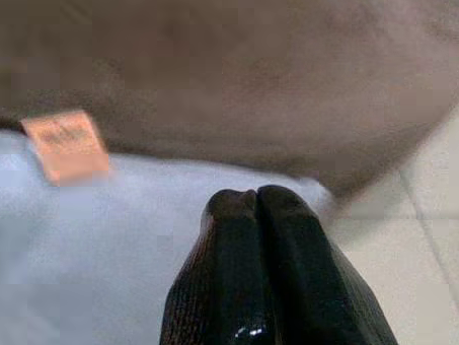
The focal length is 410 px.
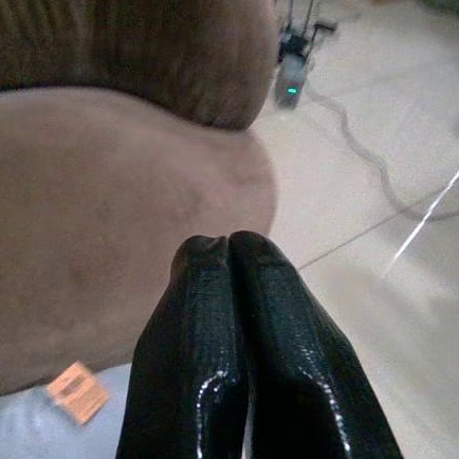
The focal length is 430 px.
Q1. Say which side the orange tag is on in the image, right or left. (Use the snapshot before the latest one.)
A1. left

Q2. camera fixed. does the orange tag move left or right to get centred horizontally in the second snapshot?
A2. right

